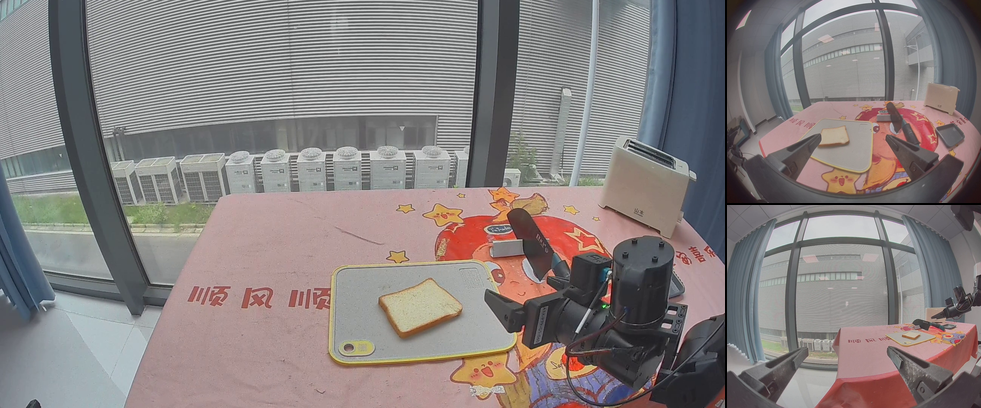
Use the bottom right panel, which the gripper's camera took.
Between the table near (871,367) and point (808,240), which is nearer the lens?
The table near (871,367).
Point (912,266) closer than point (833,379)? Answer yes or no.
No.
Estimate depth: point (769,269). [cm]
98.4 cm.
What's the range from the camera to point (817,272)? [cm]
115.7 cm.
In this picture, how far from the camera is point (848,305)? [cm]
121.3 cm.
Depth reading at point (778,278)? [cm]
102.0 cm.
